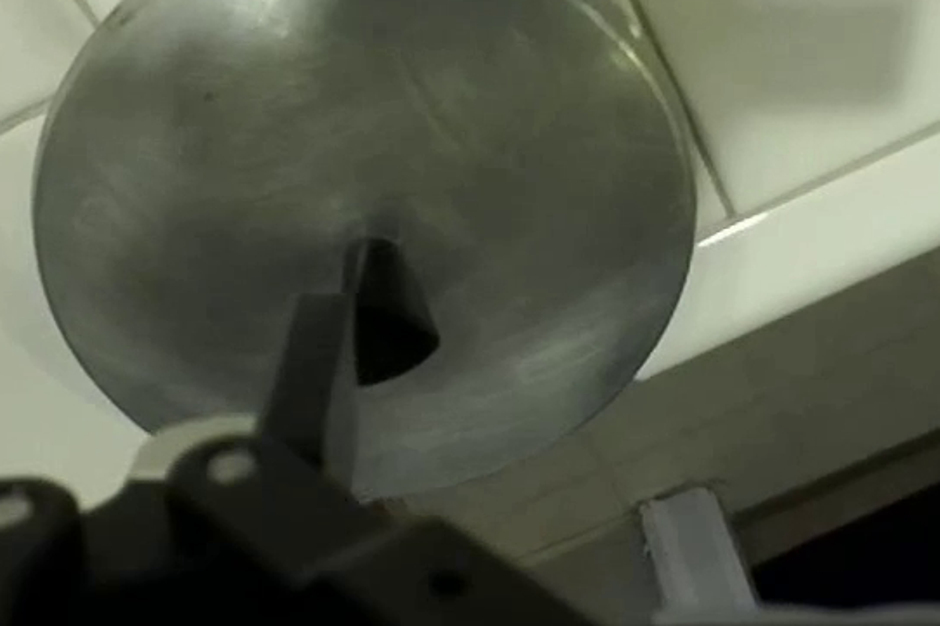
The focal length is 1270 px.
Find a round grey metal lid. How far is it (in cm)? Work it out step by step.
Pixel: (359, 78)
Edges: (57, 100), (680, 286)
Size in the image = √((680 − 57)² + (286 − 100)²) = 650 px
Physical size ≈ 14.8 cm
Depth = focal length × physical size / size in the image = 1270 × 14.8 / 650 = 28.9 cm
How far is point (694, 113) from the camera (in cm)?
30.9
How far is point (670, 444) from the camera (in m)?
1.606
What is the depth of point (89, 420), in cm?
34.5
